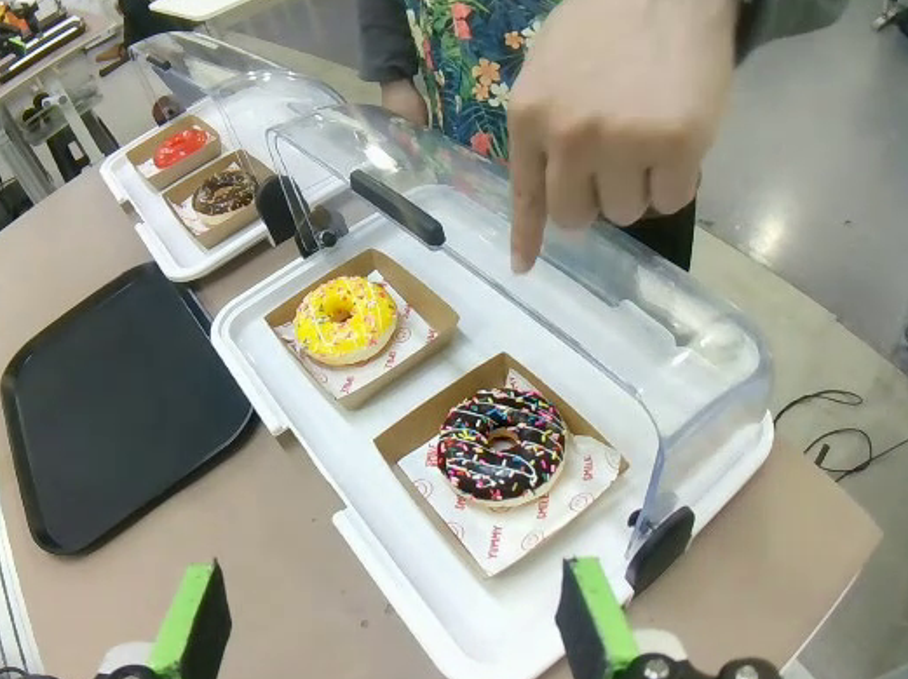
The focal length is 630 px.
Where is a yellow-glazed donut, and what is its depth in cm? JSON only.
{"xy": [345, 319], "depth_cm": 57.0}
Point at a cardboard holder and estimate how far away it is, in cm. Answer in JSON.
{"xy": [370, 262], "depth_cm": 61.3}
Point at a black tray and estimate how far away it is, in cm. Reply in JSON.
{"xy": [126, 403], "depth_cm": 62.0}
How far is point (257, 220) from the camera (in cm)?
73.6
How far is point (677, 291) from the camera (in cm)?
31.8
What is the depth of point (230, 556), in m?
0.480
